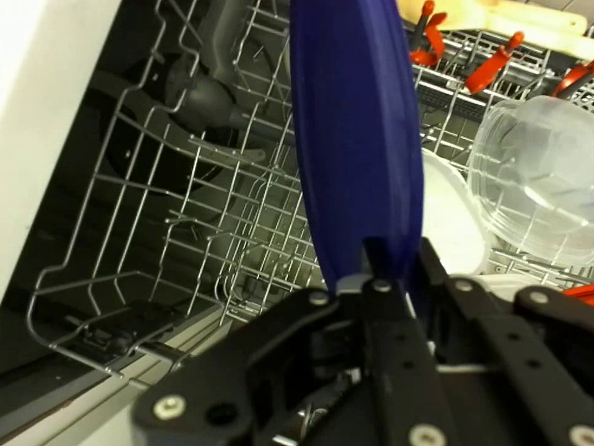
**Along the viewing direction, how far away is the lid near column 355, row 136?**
16.5 cm

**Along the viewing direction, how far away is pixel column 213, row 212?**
54.1 cm

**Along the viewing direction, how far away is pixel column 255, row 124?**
51.4 cm

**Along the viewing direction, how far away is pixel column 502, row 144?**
46.3 cm

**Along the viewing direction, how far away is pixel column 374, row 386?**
8.9 cm

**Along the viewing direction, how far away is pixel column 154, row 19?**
39.9 cm

